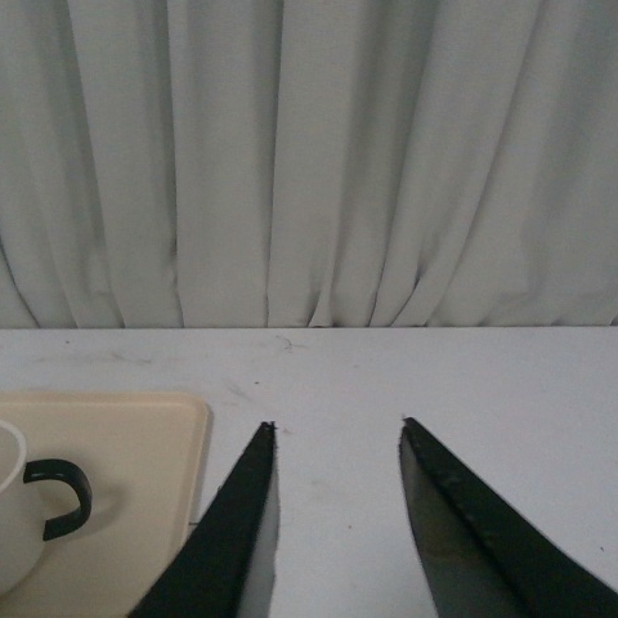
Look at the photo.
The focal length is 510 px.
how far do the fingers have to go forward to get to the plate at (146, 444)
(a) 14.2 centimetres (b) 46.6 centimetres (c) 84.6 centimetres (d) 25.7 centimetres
d
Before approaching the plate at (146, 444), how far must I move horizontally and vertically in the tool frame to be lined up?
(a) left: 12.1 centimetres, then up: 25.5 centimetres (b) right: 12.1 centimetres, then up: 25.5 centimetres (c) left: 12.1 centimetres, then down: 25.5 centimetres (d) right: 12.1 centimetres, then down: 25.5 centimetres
c
